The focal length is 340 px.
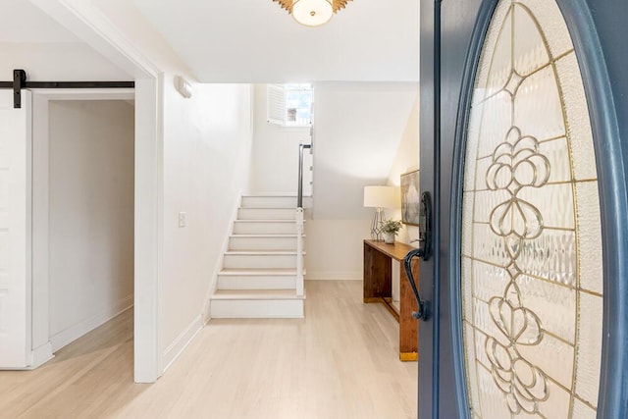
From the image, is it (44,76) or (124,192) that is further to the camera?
(124,192)

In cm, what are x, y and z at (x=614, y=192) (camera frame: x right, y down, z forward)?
(31, -2, 35)

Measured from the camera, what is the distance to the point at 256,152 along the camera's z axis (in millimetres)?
6340

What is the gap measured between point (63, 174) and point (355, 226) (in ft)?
12.7

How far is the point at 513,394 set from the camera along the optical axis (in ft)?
1.82

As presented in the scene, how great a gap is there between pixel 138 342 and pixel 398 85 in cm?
326

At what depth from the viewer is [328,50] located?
257cm

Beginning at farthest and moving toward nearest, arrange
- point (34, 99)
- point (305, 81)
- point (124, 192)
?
point (124, 192), point (305, 81), point (34, 99)

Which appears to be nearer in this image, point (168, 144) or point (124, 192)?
point (168, 144)

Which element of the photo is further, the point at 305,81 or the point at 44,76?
the point at 305,81

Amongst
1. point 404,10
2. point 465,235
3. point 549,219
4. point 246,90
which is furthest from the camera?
point 246,90

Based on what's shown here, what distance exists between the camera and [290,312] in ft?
11.6

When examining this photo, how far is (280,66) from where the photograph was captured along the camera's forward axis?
9.37ft

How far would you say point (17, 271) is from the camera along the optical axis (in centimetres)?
240

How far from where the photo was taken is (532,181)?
0.51m

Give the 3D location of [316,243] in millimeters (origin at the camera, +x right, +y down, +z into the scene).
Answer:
(39, 552, 5520)

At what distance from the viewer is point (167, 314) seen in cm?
246

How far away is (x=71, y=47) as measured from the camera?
2.48 metres

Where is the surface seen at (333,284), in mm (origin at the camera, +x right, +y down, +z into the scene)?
(289, 1128, 5199)

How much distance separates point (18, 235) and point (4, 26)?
1.40 metres

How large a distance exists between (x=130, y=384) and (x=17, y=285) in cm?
109

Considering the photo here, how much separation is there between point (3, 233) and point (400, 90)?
3.69 meters

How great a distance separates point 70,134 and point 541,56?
3.45 metres
